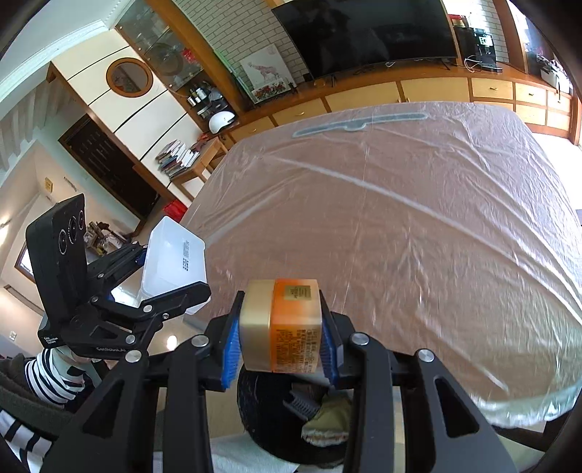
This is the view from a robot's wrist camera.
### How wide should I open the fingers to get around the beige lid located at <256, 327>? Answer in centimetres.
1.3 cm.

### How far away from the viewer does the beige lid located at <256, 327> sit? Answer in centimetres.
9.1 cm.

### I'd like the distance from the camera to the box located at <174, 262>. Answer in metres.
0.166 m.

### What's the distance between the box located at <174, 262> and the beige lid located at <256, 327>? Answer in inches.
4.2 in.

